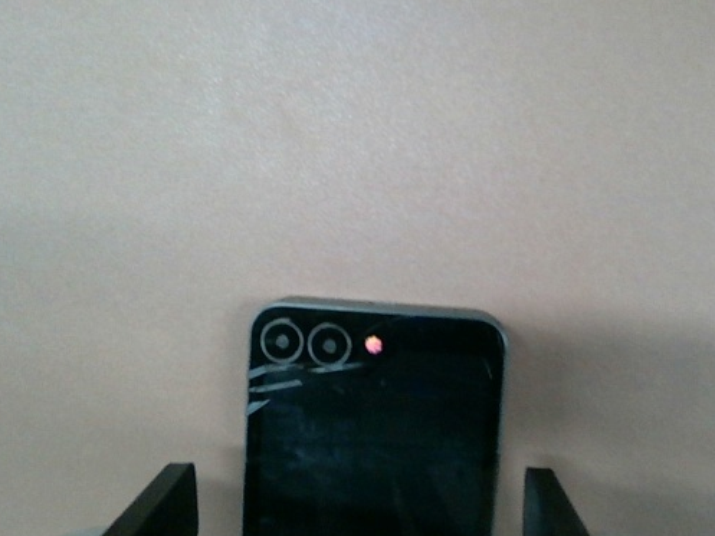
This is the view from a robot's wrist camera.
camera to the black phone at pixel (369, 449) distance pls
Roughly is fine. Answer: 16 centimeters
how far is it the spot at (504, 367) to the spot at (404, 276)
Roughly is fine. Answer: 4 centimeters
what is distance between the spot at (627, 441) and the spot at (495, 121)
Roughly is fine. Answer: 10 centimeters
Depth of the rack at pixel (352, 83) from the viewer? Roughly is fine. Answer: rack not visible
